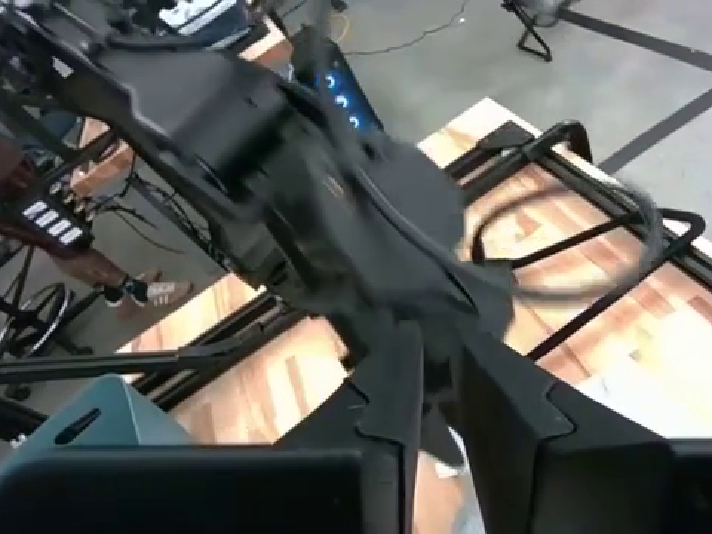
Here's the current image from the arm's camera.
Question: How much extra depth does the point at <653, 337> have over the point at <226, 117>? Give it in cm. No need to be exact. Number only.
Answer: 18

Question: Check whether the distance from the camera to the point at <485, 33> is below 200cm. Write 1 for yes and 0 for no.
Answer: 0

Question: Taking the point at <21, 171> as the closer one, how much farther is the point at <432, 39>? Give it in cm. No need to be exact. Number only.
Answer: 119

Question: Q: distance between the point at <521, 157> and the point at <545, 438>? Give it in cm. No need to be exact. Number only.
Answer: 62

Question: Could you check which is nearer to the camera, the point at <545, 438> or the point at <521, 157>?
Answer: point at <545, 438>

